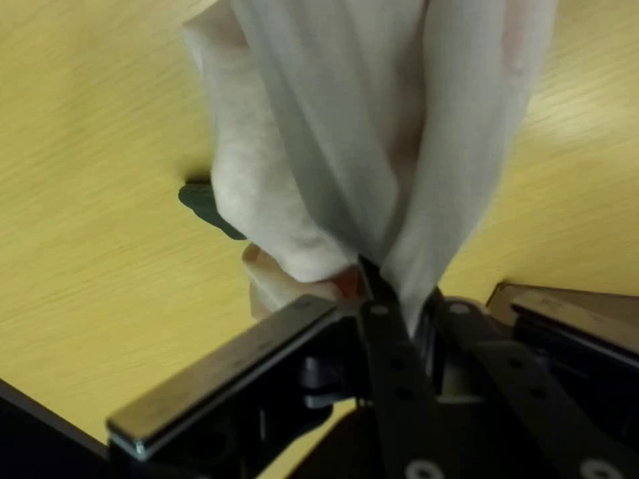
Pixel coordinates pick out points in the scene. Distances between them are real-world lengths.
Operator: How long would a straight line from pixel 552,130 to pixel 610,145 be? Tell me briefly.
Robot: Roughly 42 millimetres.
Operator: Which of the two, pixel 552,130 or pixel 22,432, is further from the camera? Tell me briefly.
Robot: Pixel 22,432.
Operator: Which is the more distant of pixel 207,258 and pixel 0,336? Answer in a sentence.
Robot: Pixel 0,336 is more distant.
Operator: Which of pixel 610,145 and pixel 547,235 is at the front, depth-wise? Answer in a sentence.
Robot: Pixel 610,145 is the nearer one.
